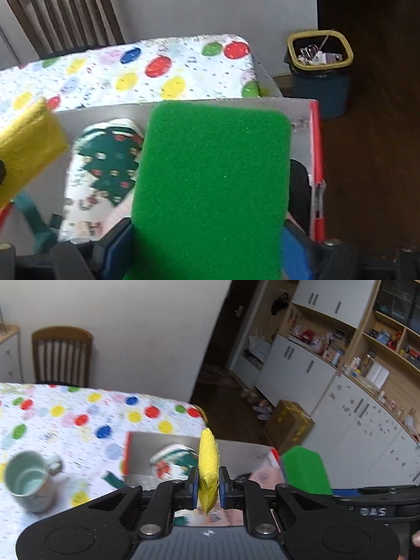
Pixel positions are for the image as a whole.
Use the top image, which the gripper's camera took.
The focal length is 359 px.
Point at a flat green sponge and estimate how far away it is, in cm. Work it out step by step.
Location: (211, 224)
Endpoints: (132, 211), (284, 223)
Apparent size = √((284 − 132)² + (223 − 211)²) = 152 px
Actual size ≈ 5.8 cm
Depth = focal length × actual size ÷ apparent size = 359 × 5.8 ÷ 152 = 13.7 cm
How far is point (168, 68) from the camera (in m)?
0.550
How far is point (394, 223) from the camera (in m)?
1.038
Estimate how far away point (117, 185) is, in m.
0.288
